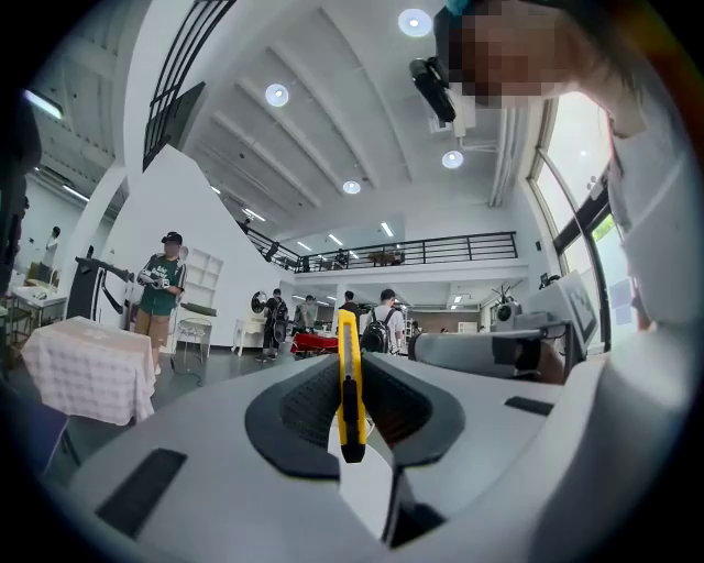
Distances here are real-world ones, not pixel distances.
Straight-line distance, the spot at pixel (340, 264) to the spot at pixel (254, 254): 9.9 feet.
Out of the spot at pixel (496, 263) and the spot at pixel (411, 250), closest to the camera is the spot at pixel (496, 263).
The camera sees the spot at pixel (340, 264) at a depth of 19.5 feet.
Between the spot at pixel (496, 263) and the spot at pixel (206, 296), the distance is 21.1 feet.
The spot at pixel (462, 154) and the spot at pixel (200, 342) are 24.5 feet apart.
